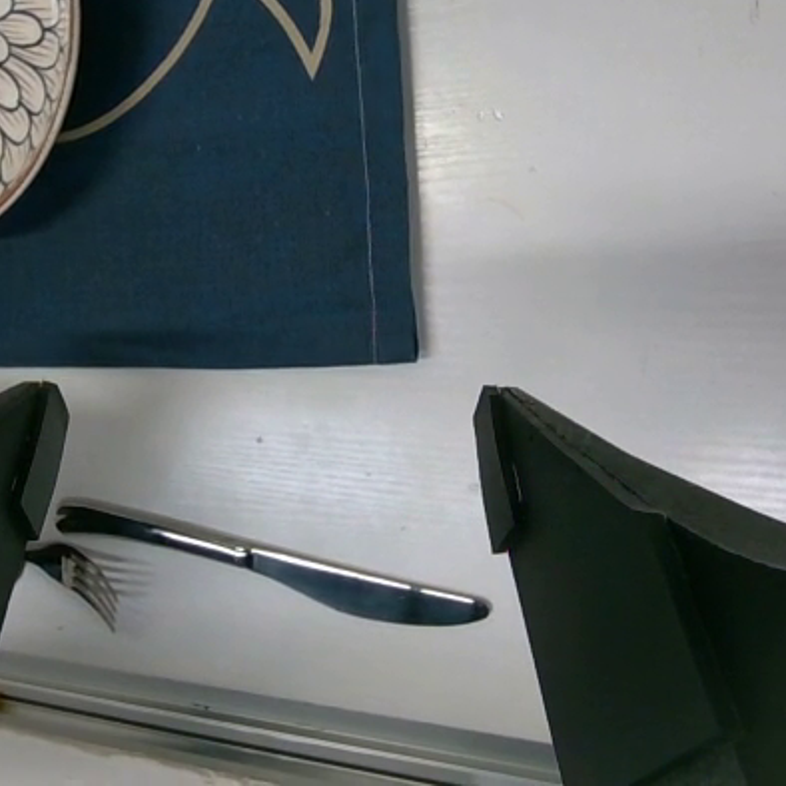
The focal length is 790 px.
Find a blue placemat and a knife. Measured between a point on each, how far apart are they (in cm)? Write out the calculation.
Blue placemat: pixel (214, 222), depth ≈ 34.4 cm
Knife: pixel (366, 595), depth ≈ 35.7 cm
Difference across the image ≈ 18.2 cm
Depth difference = 35.7 − 34.4 = 1.3 cm
Distance = √(difference across the image² + depth difference²) = √(18.2² + 1.3²) = 18.2 cm
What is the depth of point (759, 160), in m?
0.269
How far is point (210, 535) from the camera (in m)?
0.382
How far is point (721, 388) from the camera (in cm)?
28.7
